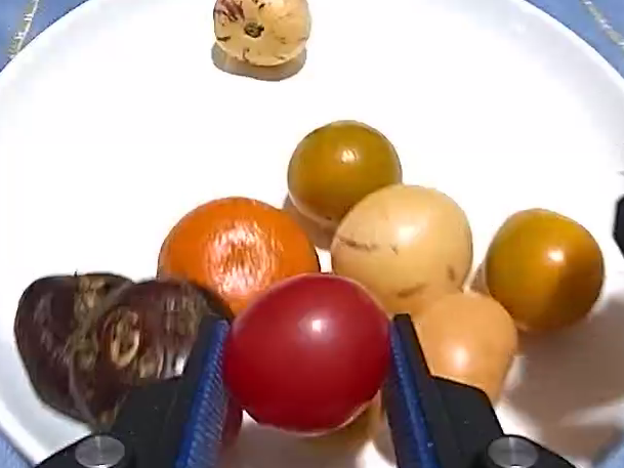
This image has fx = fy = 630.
Q1. The plate at (116, 122) would end up on which side, left or right, if the picture were turned through 360°?
A1. left

Q2. To get rid of the part of the plate at (116, 122) with a single half-width crop, which side should I cut away, left or right?
A2. left

Q3. If they were exactly equal in size, which would fill less of the frame: the orange at (236, 247) or the red tomato at (303, 363)?
A3. the orange

Q4. Going from the bottom of the image toward the top, which do you get to later: the orange at (236, 247) or the red tomato at (303, 363)?
A4. the orange

